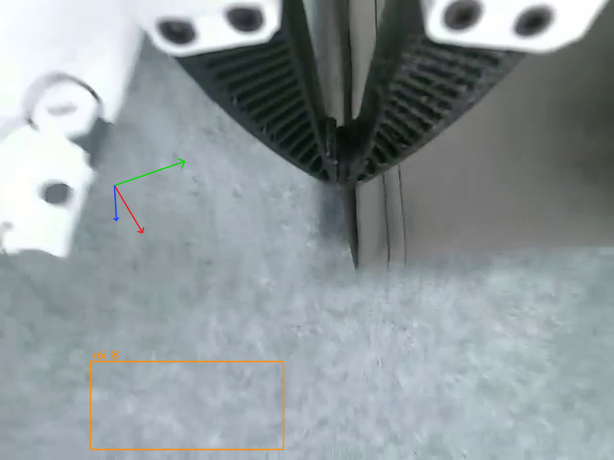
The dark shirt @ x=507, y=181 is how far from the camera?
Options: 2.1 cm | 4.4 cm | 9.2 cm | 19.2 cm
19.2 cm
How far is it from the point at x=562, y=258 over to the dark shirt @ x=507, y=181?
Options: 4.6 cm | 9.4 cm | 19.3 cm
4.6 cm
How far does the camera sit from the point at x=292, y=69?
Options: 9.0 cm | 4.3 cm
9.0 cm
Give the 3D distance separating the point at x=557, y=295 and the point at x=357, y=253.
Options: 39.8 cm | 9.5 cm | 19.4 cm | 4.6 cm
9.5 cm
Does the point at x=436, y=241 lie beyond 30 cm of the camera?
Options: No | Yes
No
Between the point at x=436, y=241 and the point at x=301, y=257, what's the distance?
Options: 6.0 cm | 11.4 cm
6.0 cm
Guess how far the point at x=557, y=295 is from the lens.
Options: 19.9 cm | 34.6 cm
19.9 cm
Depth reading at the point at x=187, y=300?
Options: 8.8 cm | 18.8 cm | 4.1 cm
18.8 cm
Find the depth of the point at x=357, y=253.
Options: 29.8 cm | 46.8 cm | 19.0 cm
19.0 cm
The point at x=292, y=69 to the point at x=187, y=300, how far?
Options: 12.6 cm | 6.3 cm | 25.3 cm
12.6 cm
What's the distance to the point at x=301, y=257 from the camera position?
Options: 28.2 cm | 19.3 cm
19.3 cm
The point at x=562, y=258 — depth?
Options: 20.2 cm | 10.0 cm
20.2 cm
